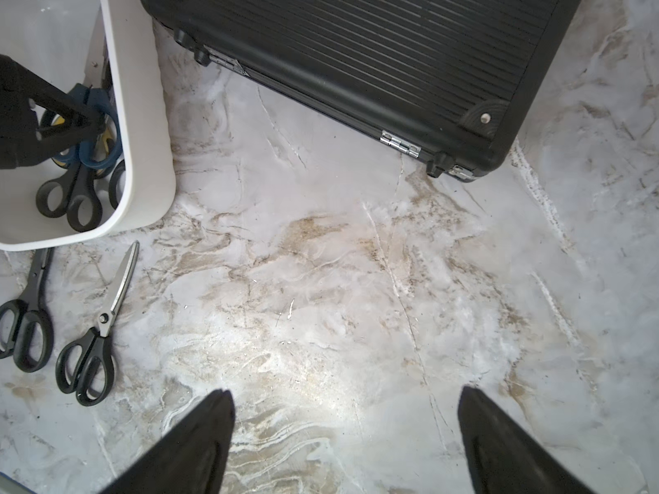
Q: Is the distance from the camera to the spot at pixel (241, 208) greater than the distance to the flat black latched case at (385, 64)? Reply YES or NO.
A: YES
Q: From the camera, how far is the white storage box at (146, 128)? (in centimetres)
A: approximately 24.2 cm
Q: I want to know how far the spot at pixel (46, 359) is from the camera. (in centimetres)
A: approximately 32.6 cm
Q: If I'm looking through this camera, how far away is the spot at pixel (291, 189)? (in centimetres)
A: approximately 26.7 cm
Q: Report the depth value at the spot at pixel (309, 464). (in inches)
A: approximately 10.9 in
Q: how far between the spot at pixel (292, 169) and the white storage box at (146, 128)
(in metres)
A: approximately 0.123 m
